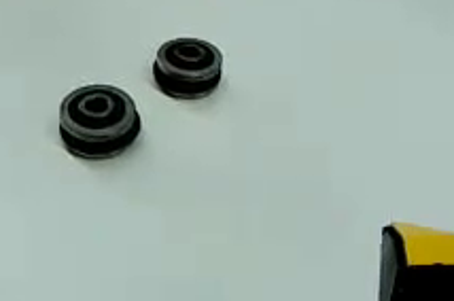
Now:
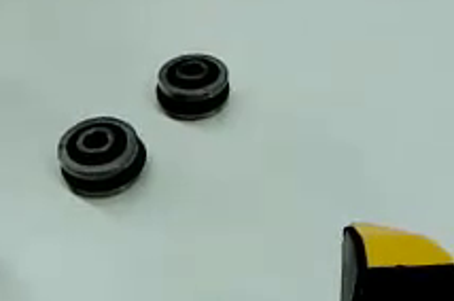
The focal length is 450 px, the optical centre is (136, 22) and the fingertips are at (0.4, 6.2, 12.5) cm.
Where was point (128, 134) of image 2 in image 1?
[126, 103]
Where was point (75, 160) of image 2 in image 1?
[75, 120]
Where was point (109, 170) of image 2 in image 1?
[106, 135]
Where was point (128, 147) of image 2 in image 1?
[125, 115]
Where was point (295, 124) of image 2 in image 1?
[281, 116]
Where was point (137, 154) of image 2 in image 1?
[133, 124]
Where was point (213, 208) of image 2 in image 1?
[200, 183]
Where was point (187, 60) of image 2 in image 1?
[185, 42]
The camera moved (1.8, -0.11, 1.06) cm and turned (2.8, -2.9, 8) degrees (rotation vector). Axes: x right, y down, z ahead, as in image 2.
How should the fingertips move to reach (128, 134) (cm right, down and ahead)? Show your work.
In image 1: (126, 103)
Lens distortion: small
Without the rotation = (126, 103) rotated by (-2.8, 2.9, -8) degrees = (162, 125)
Shift in x = 162 − 128 = 34 px
Pixels from centre = 162 − 136 = 26 px
Depth = (focal length × move right − pixels from centre × move ahead) / shift = (450 × 1.8 − 26 × 1.06) / 34 = (810 − 27.56) / 34 = 782.44 / 34 = 23.0 cm
Right of the camera = (x − centre x) × depth / focal length = (128 − 136) × 23.0 / 450 = -0.4 cm
Down from the camera = (y − centre y) × depth / focal length = (134 − 22) × 23.0 / 450 = 5.7 cm
From the fingertips = (right, down, depth) − fingertips = (-0.4, 5.7, 23.0) − (0.4, 6.2, 12.5) = (-0.8, -0.5, 10.5) cm
If I closed now, would that point be between the fingertips? no
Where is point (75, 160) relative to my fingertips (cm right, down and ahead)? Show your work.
In image 1: (75, 120)
Lens distortion: small
Without the rotation = (75, 120) rotated by (-2.8, 2.9, -8) degrees = (113, 149)
Shift in x = 113 − 75 = 38 px
Pixels from centre = 113 − 136 = -23 px
Depth = (focal length × move right − pixels from centre × move ahead) / shift = (450 × 1.8 − (-23) × 1.06) / 38 = (810 − (-24.38)) / 38 = 834.38 / 38 = 22.0 cm
Right of the camera ≈ -3.1 cm
Down from the camera ≈ 6.9 cm
From the fingertips = (right, down, depth) − fingertips = (-3.1, 6.9, 22.0) − (0.4, 6.2, 12.5) = (-3.5, 0.7, 9.5) cm
If I closed now, would that point be between the fingertips? no
